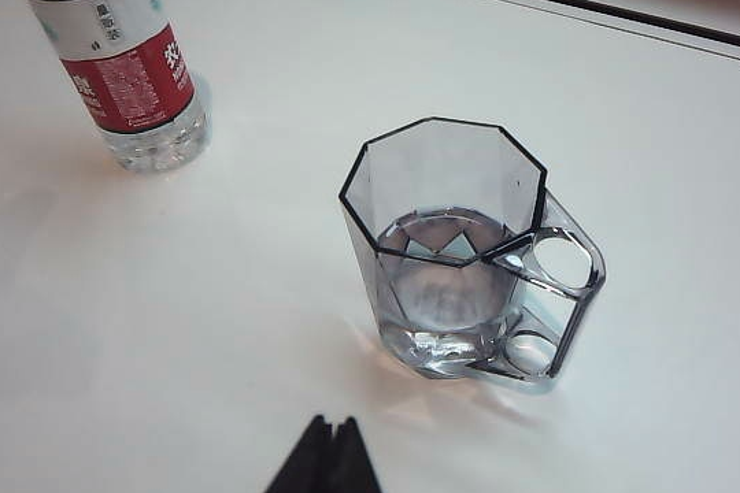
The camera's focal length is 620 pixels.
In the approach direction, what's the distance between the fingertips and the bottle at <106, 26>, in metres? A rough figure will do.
About 0.27 m.
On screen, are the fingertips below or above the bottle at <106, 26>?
Below.
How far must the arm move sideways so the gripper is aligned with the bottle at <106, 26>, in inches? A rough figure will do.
6 in to the left.
